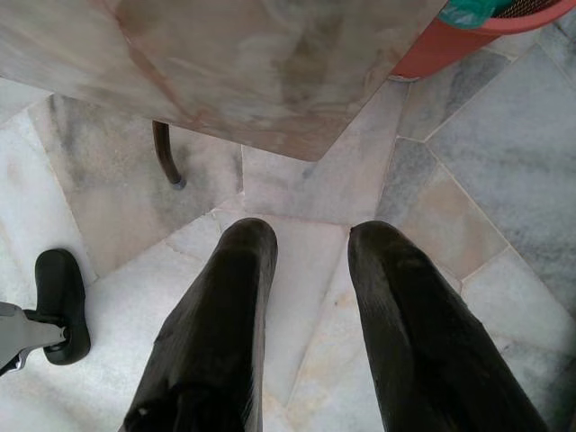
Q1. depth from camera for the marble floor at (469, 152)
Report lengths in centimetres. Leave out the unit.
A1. 64.9

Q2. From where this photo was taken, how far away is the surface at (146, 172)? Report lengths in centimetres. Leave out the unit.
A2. 63.1

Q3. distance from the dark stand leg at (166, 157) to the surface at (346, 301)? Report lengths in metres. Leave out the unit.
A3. 0.390

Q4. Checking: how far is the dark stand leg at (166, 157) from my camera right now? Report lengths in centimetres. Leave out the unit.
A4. 53.0

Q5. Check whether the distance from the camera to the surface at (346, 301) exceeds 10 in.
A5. Yes.

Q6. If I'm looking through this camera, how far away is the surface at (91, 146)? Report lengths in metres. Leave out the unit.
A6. 0.626

